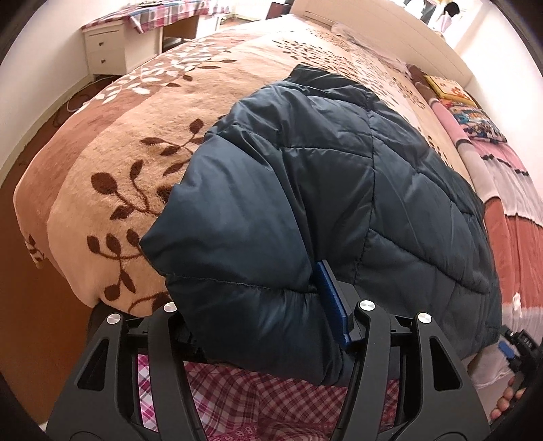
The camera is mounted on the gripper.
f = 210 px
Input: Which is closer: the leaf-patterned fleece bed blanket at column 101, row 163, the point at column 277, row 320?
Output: The point at column 277, row 320.
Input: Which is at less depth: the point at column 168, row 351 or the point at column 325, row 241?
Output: The point at column 168, row 351.
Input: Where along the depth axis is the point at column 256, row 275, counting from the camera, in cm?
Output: About 8.1 centimeters.
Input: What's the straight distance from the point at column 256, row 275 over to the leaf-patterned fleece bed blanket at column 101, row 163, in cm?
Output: About 21.2 centimeters.
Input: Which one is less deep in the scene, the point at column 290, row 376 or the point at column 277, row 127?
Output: The point at column 290, row 376.
